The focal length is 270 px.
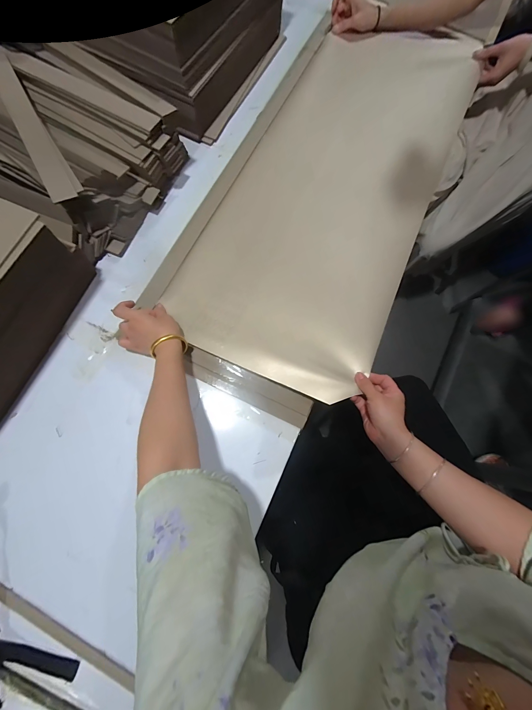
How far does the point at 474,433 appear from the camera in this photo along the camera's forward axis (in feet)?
3.92

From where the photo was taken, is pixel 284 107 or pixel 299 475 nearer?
pixel 299 475

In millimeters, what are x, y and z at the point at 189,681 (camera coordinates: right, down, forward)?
(-44, 188, 159)

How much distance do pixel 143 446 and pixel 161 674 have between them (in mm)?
205

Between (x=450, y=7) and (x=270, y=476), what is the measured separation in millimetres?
1249

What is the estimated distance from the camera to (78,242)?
0.49 meters

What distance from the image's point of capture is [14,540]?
0.43 metres

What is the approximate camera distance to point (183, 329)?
509mm

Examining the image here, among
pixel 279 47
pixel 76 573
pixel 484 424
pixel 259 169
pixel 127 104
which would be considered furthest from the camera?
pixel 484 424

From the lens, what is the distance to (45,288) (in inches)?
17.70

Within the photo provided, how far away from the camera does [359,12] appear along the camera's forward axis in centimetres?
70.1

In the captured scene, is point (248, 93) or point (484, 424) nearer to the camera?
point (248, 93)

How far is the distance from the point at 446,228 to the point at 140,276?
889 mm

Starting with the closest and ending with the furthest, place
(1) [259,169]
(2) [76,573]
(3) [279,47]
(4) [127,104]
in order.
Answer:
(2) [76,573] → (4) [127,104] → (1) [259,169] → (3) [279,47]

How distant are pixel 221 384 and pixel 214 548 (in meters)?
0.29

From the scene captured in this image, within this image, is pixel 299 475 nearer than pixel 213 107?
Yes

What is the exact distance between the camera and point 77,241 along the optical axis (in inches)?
19.39

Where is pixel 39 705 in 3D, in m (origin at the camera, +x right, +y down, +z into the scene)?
(-0.310, 0.480, 0.377)

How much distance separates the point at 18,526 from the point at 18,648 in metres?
0.16

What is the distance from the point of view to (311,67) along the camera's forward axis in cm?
69.6

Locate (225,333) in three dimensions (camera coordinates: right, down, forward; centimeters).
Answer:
(-7.5, -4.0, 50.7)

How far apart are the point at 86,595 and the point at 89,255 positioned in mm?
569

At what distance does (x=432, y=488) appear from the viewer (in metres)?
0.37
